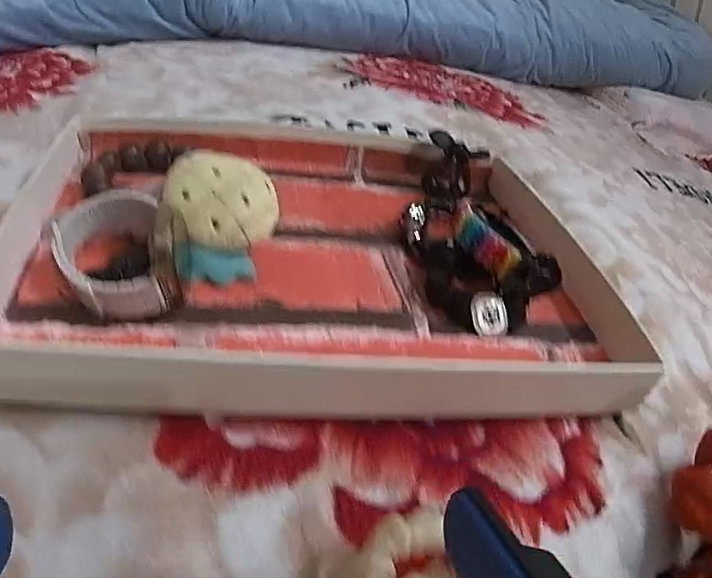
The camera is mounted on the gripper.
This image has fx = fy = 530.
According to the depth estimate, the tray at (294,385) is 18.9 cm from the camera.
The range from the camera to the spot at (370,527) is 17.6 cm.
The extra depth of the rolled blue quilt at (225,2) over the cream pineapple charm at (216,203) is 40.3 cm.
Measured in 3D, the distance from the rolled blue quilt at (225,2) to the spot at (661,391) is 69.3 cm.
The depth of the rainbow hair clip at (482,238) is 28.9 cm.
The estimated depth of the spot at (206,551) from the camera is 15.4 cm.
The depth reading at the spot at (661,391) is 28.6 cm.
